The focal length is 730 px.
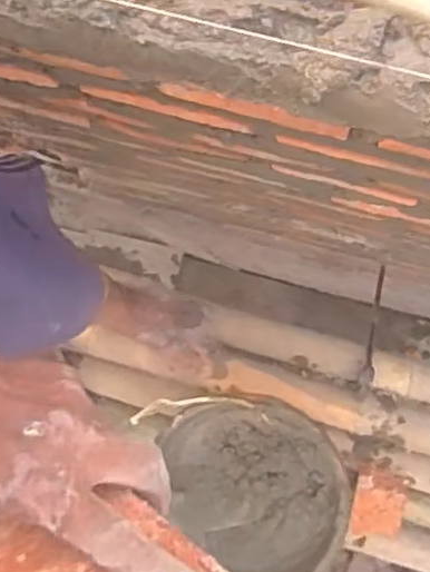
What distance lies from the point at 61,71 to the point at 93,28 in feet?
0.355

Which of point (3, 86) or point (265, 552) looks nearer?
point (3, 86)

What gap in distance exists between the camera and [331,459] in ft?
3.523

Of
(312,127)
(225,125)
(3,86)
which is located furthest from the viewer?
(3,86)

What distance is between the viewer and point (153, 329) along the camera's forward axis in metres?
1.295

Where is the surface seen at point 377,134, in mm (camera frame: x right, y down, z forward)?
(117, -110, 509)

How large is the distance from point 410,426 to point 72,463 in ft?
3.211

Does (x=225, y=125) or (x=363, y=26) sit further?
(x=225, y=125)

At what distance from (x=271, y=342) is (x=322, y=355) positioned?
0.091 m

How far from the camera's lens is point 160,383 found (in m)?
1.311

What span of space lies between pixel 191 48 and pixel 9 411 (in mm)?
272

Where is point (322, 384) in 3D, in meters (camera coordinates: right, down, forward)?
(0.186, 0.163, 1.258)

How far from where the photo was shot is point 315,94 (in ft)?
1.617

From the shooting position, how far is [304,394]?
1266 mm

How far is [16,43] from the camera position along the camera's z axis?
0.562m

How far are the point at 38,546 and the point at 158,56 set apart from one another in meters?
0.319

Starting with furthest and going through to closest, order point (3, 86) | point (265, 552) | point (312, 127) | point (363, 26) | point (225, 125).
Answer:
point (265, 552), point (3, 86), point (225, 125), point (312, 127), point (363, 26)

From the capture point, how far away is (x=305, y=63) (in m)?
0.489

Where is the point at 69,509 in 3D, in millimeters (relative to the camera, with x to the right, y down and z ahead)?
(-63, 98, 353)

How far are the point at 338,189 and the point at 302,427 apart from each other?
17.39 inches

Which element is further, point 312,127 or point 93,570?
point 312,127

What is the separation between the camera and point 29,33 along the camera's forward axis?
539 millimetres

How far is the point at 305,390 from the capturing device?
126.5 cm
